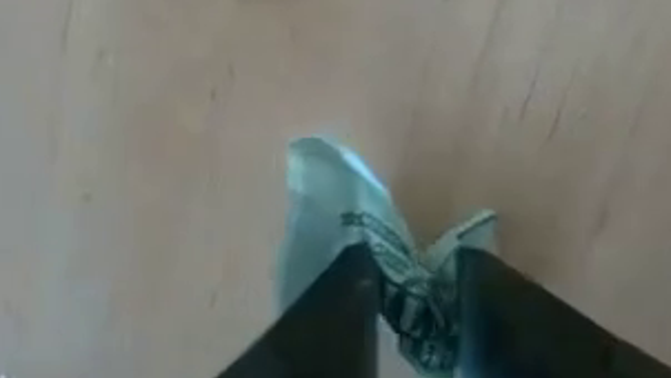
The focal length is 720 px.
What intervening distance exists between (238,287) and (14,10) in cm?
5.3

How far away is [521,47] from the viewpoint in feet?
0.341

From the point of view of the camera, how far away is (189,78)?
0.350 feet

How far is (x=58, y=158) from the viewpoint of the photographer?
0.361 feet

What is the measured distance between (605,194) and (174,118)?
6.6 centimetres

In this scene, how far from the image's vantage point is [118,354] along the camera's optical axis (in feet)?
0.383

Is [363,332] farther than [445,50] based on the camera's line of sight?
No

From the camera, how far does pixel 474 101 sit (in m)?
0.106

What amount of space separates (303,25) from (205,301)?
0.045 metres

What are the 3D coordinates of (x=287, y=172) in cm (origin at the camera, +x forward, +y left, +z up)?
(10.9, 0.7, 0.3)

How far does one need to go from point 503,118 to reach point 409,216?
0.020 metres

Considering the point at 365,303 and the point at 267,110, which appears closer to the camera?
the point at 365,303

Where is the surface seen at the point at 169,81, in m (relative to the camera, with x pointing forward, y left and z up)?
(0.107, 0.025, 0.016)

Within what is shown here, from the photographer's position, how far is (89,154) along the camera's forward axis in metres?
0.110

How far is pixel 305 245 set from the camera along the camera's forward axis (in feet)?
0.366

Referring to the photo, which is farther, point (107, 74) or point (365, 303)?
point (107, 74)

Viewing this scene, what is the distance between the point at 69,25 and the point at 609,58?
8.0 cm

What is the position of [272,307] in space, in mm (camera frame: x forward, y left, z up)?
(114, 10, -18)

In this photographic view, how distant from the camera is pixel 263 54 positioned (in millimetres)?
105

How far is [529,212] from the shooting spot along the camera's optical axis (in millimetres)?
109
